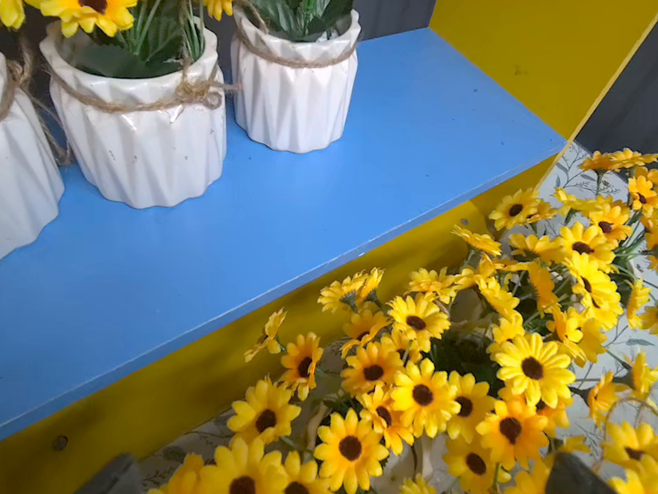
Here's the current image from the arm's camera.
Input: gripper cam: up or down to line up with the sunflower pot near (x=290, y=102)? Reply in plain English.
Output: Needs to go up.
Input: How big is the sideways gap from the hand to the sunflower pot near (x=290, y=102), and which way? Reply in plain English.
Output: Just about 34 mm to the left.
Input: If we only count the gripper's forward direction, how far is the sunflower pot near (x=290, y=102) from the fingertips? Reply in plain English.
Output: Still 221 mm.
